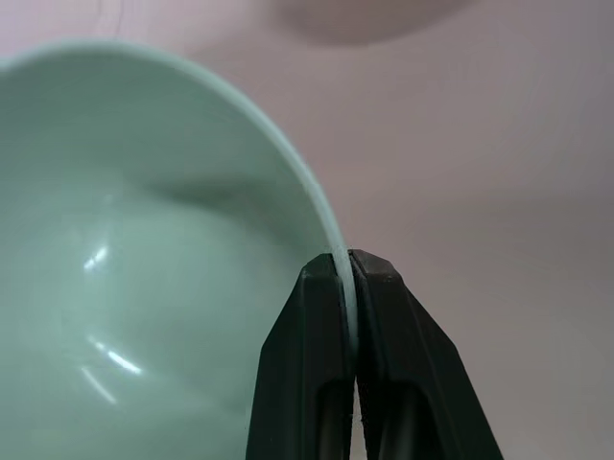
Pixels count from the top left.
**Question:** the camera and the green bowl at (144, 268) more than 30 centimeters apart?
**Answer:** no

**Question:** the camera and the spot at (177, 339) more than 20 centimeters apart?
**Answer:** no

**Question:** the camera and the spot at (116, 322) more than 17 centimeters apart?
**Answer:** no

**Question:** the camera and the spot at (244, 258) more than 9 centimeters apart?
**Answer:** yes

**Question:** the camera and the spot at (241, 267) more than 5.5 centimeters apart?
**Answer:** yes

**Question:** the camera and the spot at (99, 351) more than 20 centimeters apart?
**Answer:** no

